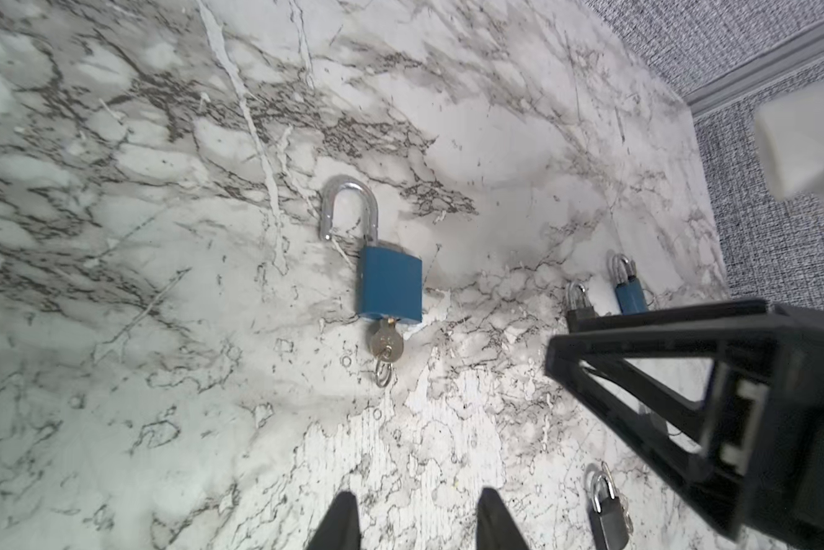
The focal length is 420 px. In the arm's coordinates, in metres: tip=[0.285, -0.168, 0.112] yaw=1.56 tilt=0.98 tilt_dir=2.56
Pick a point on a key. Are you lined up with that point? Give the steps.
Key: at (387, 340)
Spot straight below the gripper: (250, 473)
Gap right in the picture ≈ 0.065 m
Gap up in the picture ≈ 0.058 m
Picture right, in the arm's axes = (cos(yaw), sin(yaw)) = (cos(1.56), sin(1.56)) = (0.011, 1.000)
Picture up, in the arm's axes = (-sin(yaw), cos(yaw)) = (-1.000, 0.011)
Move = gap right * picture right + gap up * picture up = 0.065 * (0.011, 1.000) + 0.058 * (-1.000, 0.011) = (-0.057, 0.066) m
New position = tip + move = (0.285, -0.168) + (-0.057, 0.066) = (0.228, -0.102) m
Length of the move = sqrt((-0.057)^2 + 0.066^2) = 0.087 m
Lined up (within 0.02 m)? 0.087 >= 0.02, so no
